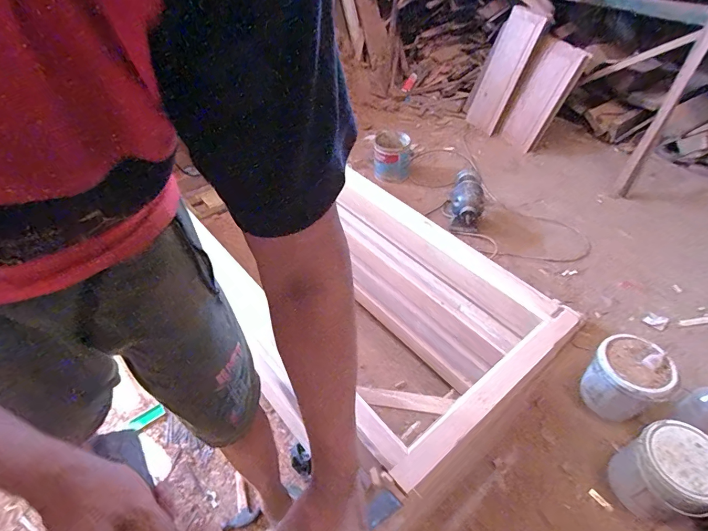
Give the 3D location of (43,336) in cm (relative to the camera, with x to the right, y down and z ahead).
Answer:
(-37.1, 8.7, 49.3)

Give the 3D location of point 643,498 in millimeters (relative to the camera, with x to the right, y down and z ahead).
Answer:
(752, 608, 960)

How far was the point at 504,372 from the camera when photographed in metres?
0.710

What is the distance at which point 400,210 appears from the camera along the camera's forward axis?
1.027 metres

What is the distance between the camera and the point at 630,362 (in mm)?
1114

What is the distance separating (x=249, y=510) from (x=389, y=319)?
0.658 m

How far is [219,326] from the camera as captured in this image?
58.8 centimetres

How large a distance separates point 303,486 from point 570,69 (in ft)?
8.310

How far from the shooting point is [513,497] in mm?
1022

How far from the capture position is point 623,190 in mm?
2226

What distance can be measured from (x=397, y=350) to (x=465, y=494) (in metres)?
0.478

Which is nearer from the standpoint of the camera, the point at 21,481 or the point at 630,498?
the point at 21,481

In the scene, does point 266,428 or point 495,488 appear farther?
point 495,488

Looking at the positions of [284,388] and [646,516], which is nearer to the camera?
[284,388]

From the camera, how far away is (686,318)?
4.955 feet

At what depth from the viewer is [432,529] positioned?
0.969 metres

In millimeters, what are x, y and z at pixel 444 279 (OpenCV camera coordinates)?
(229, 38, 980)

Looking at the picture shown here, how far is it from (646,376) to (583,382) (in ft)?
0.650

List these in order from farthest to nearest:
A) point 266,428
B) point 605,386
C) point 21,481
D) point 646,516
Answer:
point 605,386 > point 646,516 > point 266,428 > point 21,481

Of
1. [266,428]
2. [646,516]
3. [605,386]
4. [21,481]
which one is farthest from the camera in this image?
[605,386]

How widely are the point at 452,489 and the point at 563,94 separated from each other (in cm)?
234.8

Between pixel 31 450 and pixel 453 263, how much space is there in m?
0.796

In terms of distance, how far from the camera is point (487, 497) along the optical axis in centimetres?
102.0
